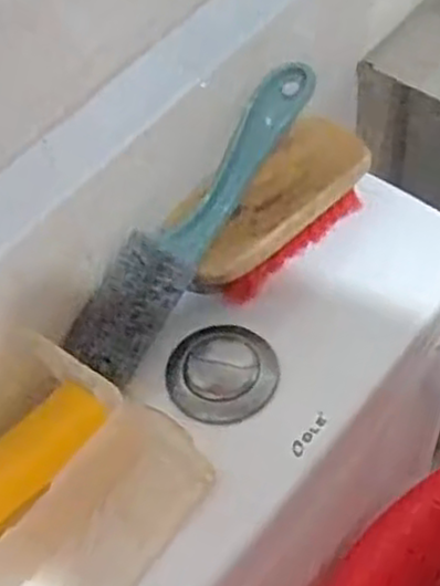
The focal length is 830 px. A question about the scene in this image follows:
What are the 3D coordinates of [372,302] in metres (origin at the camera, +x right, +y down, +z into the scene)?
(0.088, 0.006, 0.477)

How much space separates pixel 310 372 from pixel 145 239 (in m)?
0.11

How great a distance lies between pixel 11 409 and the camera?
0.43 m

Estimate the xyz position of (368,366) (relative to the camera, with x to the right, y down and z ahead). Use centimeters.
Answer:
(8.0, 4.0, 44.5)

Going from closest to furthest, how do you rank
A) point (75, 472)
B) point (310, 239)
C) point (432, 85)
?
point (75, 472) → point (310, 239) → point (432, 85)

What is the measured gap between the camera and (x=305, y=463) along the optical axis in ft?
1.36

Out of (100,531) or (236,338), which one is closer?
(100,531)

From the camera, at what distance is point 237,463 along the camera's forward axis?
0.42 metres

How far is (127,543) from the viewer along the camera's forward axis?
0.40 metres

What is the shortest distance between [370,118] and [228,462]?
283mm

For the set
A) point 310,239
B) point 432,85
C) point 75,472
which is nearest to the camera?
point 75,472

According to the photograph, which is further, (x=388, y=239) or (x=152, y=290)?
(x=388, y=239)

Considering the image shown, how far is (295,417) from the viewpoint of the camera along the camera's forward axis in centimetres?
42.7

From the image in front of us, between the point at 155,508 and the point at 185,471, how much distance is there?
0.02 meters

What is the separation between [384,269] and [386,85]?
14.4 cm

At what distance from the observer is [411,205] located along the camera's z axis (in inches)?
19.97

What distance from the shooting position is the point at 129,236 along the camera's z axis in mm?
445

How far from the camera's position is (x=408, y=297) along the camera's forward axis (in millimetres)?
479

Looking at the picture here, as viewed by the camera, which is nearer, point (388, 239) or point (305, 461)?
point (305, 461)

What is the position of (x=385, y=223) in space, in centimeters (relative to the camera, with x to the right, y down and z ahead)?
(9.9, -4.1, 50.1)

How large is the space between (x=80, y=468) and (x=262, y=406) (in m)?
0.10

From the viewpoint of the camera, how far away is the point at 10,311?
0.41 metres

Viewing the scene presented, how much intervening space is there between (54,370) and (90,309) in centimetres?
3.7
